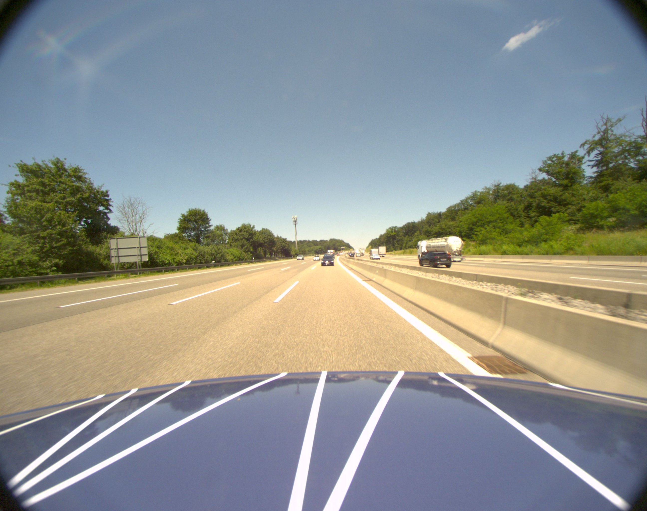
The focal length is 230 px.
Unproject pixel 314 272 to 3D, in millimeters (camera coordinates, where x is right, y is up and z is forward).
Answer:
(-1011, -1351, 21903)

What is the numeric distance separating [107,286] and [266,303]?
42.8 feet

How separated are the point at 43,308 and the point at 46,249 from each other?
649 inches

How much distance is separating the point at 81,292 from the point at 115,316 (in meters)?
8.62

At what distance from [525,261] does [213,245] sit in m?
49.0

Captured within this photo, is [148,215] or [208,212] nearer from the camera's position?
[148,215]

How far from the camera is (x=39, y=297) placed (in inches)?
429

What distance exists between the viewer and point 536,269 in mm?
17997

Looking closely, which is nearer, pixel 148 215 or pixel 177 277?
pixel 177 277

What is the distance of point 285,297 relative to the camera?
9.15 meters

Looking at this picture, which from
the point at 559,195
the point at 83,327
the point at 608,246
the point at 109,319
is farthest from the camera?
the point at 559,195

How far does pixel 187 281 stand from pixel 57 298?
21.2 ft

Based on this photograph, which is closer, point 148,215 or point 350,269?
point 350,269

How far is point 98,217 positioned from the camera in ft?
85.3

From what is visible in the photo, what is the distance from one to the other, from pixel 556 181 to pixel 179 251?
100198mm

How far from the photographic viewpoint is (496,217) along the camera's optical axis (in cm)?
5646

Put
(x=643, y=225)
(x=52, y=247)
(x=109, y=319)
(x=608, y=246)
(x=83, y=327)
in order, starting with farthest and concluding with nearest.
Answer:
1. (x=643, y=225)
2. (x=608, y=246)
3. (x=52, y=247)
4. (x=109, y=319)
5. (x=83, y=327)

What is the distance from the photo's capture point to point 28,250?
17718 mm

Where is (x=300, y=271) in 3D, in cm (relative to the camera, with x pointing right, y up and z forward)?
(-246, -136, 2300)

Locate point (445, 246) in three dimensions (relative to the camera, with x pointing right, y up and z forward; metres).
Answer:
(18.16, 1.76, 34.16)

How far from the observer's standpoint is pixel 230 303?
27.3 feet

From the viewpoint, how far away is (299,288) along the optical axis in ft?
37.6

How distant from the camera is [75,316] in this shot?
693cm
